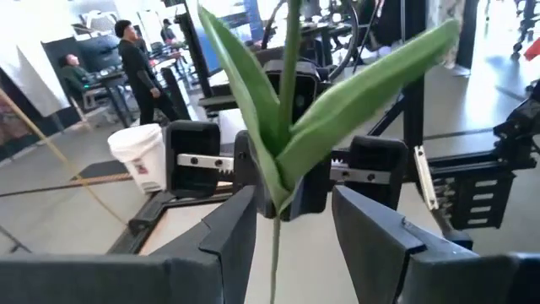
Aiming the tool tip at the leafed stem at 278,127 without moving forward requires 1 cm left and 3 cm up.
